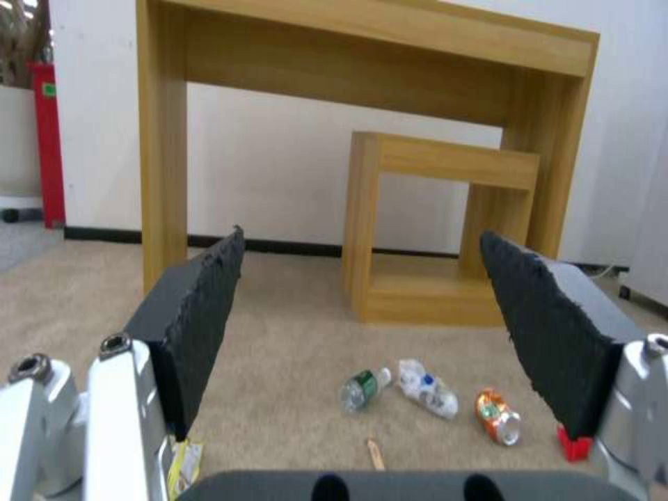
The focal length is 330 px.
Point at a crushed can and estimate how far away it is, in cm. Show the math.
Pixel: (499, 419)
Endpoints: (486, 429), (509, 407)
Apparent size = sqrt((509 - 486)^2 + (429 - 407)^2) = 32 px
Real size: about 6.9 cm
Distance = focal length * real size / apparent size = 330 * 6.9 / 32 = 71.2 cm
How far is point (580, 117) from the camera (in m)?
1.07
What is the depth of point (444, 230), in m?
1.74
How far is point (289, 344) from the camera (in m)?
0.96
